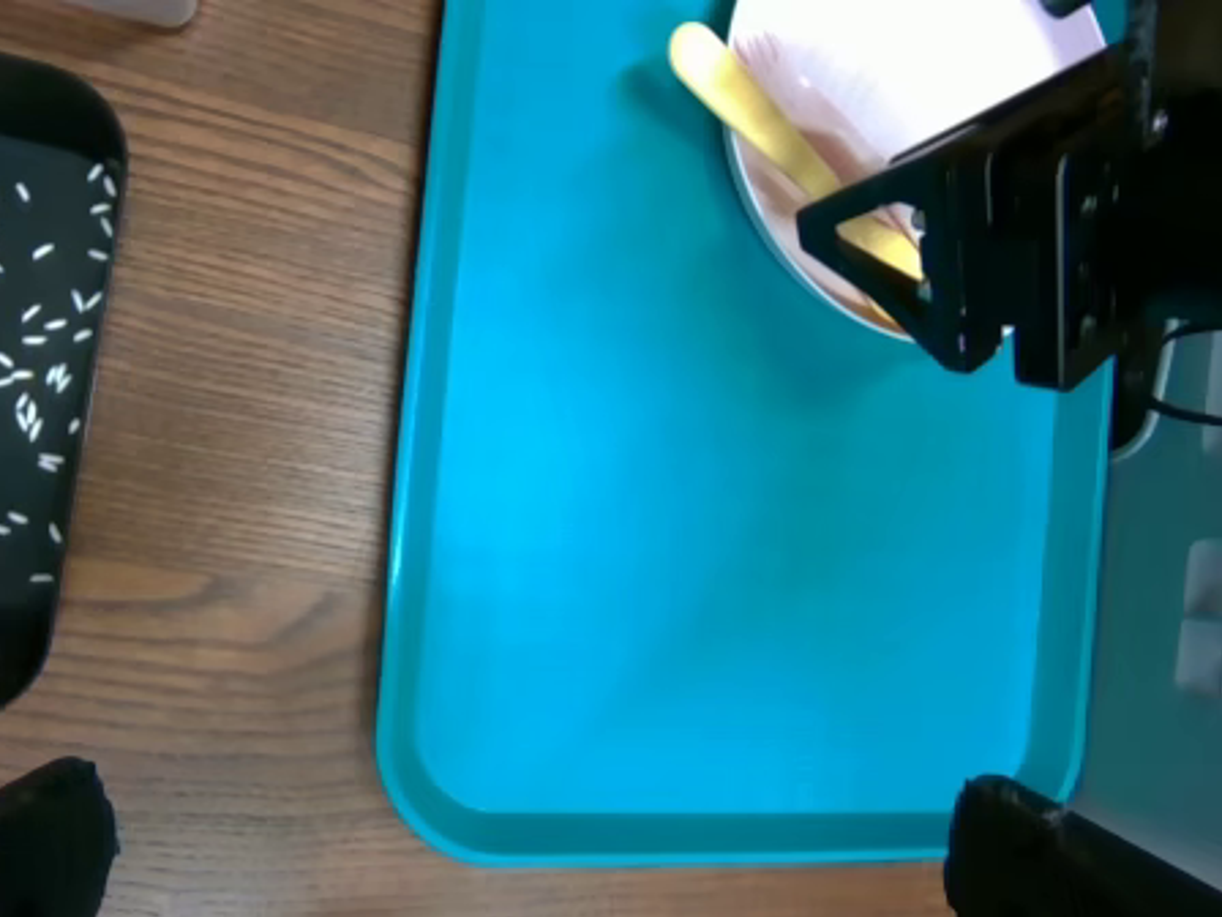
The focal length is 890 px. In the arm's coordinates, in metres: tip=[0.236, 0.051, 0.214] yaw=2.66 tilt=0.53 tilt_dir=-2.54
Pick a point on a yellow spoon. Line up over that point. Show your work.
Yellow spoon: pixel (707, 66)
Where the gripper would land: (356, 594)
Offset right in the image ~ 0.121 m
Offset up in the image ~ 0.192 m
Image right, in the arm's axes = (cos(yaw), sin(yaw)) = (cos(2.66), sin(2.66)) = (-0.886, 0.463)
Image up, in the arm's axes = (-sin(yaw), cos(yaw)) = (-0.463, -0.886)
Move = offset right * image right + offset up * image up = 0.121 * (-0.886, 0.463) + 0.192 * (-0.463, -0.886) = (-0.196, -0.114) m
Target = tip + move = (0.236, 0.051) + (-0.196, -0.114) = (0.040, -0.063) m
Distance to move = sqrt((-0.196)**2 + (-0.114)**2) = 0.227 m
Already lined up (within 0.02 m)? 0.227 >= 0.02, so no
